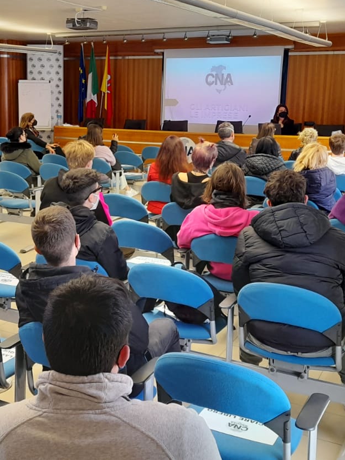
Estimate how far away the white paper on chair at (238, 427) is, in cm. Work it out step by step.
Edge pixels: (199, 416), (278, 438)
Real size ≈ 31.9 cm
Size in the image = √((278 − 199)² + (438 − 416)²) = 82 px
Focal length ≈ 600 px
Depth = focal length × real size ÷ size in the image = 600 × 31.9 ÷ 82 = 233.4 cm
